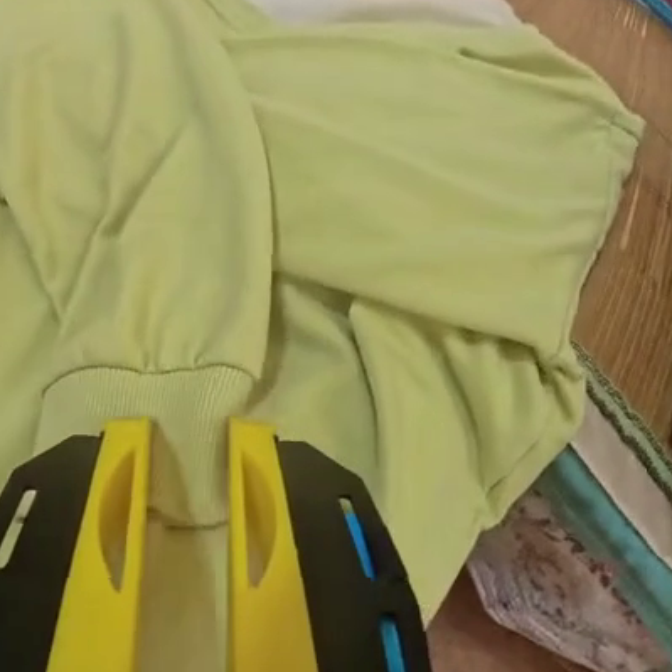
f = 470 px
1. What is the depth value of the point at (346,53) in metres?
Roughly 0.297 m
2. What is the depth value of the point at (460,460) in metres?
Roughly 0.220 m
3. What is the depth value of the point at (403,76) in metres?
Roughly 0.291 m
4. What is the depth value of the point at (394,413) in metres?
Roughly 0.198 m
